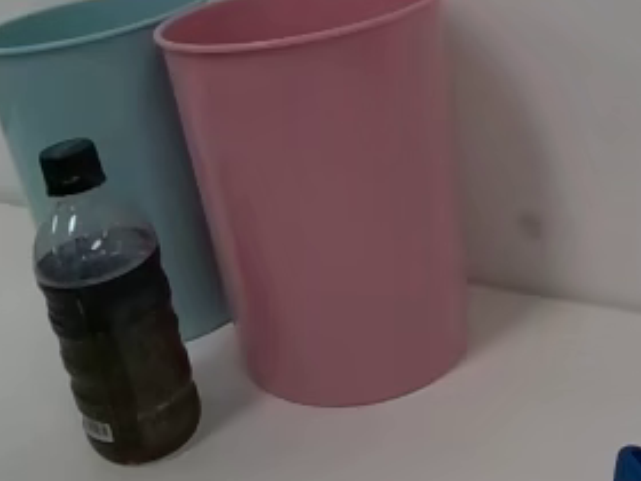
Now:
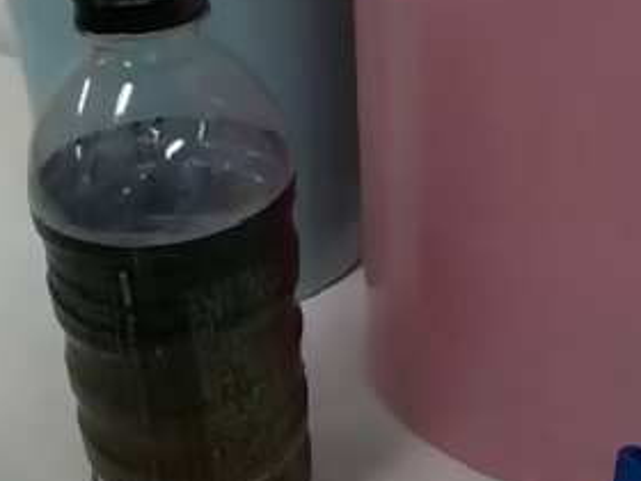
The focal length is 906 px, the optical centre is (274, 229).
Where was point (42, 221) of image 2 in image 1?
[41, 283]
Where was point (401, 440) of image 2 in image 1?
[258, 395]
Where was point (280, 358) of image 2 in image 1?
[163, 339]
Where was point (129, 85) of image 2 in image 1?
[73, 217]
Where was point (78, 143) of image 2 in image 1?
[54, 248]
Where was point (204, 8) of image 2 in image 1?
[103, 179]
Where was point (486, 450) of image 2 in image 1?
[293, 387]
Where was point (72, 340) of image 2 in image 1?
[61, 340]
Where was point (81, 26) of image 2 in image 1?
[49, 194]
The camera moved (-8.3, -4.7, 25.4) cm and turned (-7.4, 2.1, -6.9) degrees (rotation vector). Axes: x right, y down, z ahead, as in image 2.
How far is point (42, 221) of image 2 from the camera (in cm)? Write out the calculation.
In image 1: (41, 283)
Lens distortion: small
With the camera's turn undone = (41, 283) rotated by (7.4, -2.1, 6.9) degrees = (7, 135)
Parallax in y = 135 − 221 = -86 px
Pixels from centre = 135 − 229 = -94 px
Depth = (focal length × move down − pixels from centre × move ahead) / parallax = (906 × (-4.7) − (-94) × 25.4) / (-86) = (-4258.2 − (-2387.6)) / (-86) = -1870.6 / (-86) = 21.8 cm
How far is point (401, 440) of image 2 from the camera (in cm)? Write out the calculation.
In image 1: (258, 395)
Lens distortion: small
With the camera's turn undone = (258, 395) rotated by (7.4, -2.1, 6.9) degrees = (213, 272)
Parallax in x = 213 − 401 = -188 px
Pixels from centre = 213 − 274 = -61 px
Depth = (focal length × move right − pixels from centre × move ahead) / parallax = (906 × (-8.3) − (-61) × 25.4) / (-188) = (-7519.8 − (-1549.4)) / (-188) = -5970.4 / (-188) = 31.8 cm
